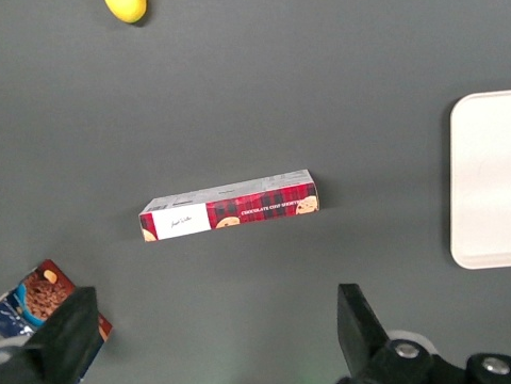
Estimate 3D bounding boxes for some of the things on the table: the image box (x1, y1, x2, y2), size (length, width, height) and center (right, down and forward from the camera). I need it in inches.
- red cookie box: [139, 170, 319, 242], [9.2, 1.8, 3.4], [-1.4, 0.5, 23.1] in

